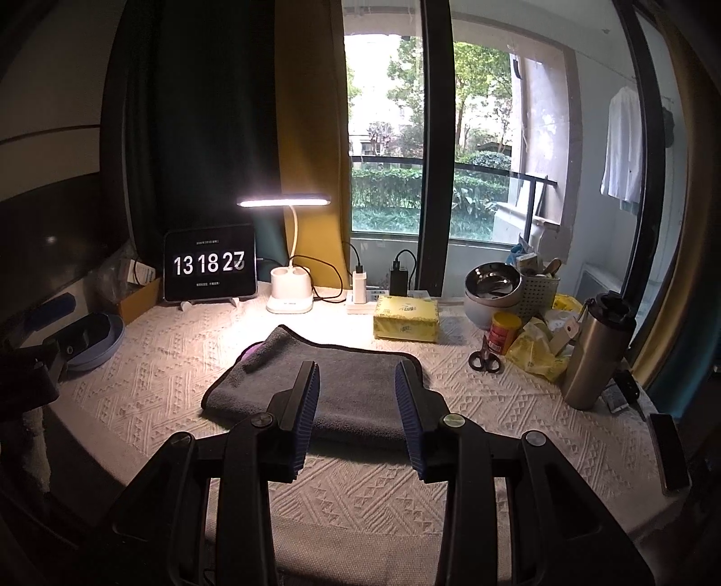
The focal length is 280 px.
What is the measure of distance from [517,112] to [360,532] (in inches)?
127.71

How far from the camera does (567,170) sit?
1599 mm

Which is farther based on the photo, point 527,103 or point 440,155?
point 527,103

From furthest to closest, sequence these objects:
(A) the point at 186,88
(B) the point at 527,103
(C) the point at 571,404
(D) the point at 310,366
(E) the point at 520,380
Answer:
(B) the point at 527,103, (A) the point at 186,88, (E) the point at 520,380, (C) the point at 571,404, (D) the point at 310,366

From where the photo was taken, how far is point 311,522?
0.681ft

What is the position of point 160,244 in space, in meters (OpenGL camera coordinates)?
(-0.580, 0.146, -0.658)

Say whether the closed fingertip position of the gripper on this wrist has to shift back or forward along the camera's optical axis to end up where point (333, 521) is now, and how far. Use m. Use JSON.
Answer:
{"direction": "forward", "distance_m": 0.081}

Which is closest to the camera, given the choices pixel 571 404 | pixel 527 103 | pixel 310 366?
pixel 310 366

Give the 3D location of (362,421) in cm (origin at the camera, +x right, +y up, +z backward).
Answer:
(0.7, -15.4, -31.3)

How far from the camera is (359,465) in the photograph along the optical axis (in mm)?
277

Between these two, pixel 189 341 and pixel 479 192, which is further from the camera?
pixel 479 192

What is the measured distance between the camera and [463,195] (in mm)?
2273

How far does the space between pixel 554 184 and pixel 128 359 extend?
279.6 cm

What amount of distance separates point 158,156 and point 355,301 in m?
0.670

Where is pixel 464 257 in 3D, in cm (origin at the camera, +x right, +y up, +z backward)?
(91.4, 31.9, -222.6)

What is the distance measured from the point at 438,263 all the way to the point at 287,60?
625mm

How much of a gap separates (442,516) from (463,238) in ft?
7.896

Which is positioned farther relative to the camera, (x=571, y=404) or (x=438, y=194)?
(x=438, y=194)

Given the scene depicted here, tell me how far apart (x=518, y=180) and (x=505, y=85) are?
1097 millimetres

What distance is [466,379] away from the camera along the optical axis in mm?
407

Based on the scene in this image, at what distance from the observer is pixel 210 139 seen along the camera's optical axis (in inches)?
20.84

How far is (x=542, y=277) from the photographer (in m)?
0.489

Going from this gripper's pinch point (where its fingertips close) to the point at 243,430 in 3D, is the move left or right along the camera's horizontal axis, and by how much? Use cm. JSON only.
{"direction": "left", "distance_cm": 3.6}

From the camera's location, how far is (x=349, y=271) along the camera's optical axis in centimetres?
65.6

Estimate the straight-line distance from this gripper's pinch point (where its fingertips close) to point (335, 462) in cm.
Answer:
22.2

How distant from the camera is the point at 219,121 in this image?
507 millimetres

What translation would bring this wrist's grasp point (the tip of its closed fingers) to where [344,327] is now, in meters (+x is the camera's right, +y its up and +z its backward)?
(-0.027, -0.030, -0.425)
